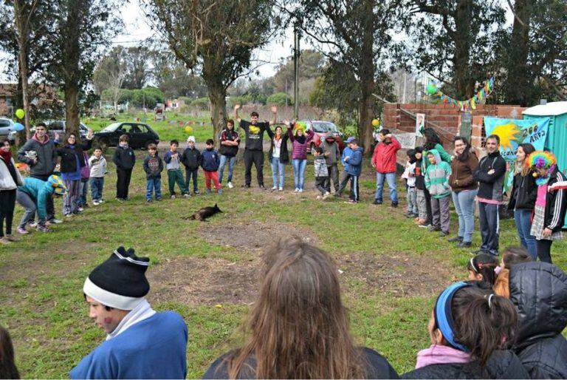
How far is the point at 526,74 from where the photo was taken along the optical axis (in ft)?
57.9

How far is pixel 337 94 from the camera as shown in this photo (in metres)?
20.3

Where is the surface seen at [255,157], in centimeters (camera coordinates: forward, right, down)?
(1435, -75, -86)

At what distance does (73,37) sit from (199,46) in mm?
5481

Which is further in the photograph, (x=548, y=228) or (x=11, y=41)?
(x=11, y=41)

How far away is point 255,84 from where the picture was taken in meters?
58.2

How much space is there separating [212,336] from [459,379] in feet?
11.5

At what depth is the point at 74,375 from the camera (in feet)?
7.84

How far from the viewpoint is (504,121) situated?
1055 centimetres

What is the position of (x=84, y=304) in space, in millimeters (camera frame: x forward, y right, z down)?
(6086, -2220, 1281)

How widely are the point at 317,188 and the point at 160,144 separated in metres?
17.1

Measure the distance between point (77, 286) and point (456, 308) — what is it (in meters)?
5.66

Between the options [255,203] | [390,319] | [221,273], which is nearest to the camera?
[390,319]

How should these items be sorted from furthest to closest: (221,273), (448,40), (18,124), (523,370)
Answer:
1. (448,40)
2. (18,124)
3. (221,273)
4. (523,370)

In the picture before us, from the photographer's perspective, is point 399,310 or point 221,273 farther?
point 221,273

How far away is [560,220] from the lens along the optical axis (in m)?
6.42

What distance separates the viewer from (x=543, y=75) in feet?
58.4

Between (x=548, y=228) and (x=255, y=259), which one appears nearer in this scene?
(x=548, y=228)

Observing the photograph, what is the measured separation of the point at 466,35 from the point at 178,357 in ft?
59.5

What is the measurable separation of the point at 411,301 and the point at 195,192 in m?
8.63

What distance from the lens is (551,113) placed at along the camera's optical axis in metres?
9.98

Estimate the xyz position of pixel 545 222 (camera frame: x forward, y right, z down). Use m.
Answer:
(6.55, 3.14, 0.39)

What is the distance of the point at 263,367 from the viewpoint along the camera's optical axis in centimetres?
176
